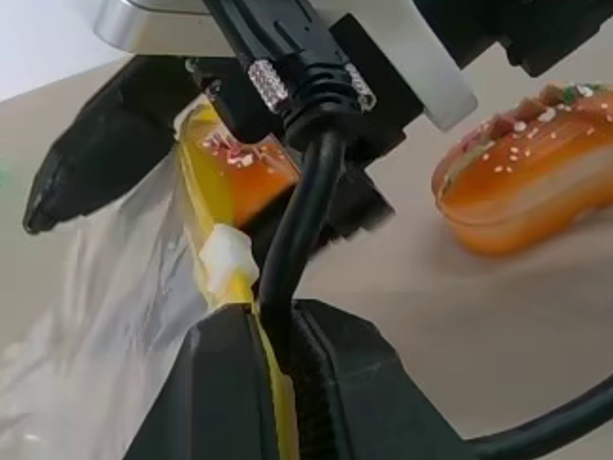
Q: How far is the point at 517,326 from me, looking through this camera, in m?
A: 0.243
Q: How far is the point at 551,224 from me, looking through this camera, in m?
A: 0.264
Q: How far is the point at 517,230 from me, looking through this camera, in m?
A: 0.263
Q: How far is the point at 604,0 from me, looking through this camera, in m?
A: 0.178
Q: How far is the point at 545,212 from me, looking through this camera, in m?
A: 0.260
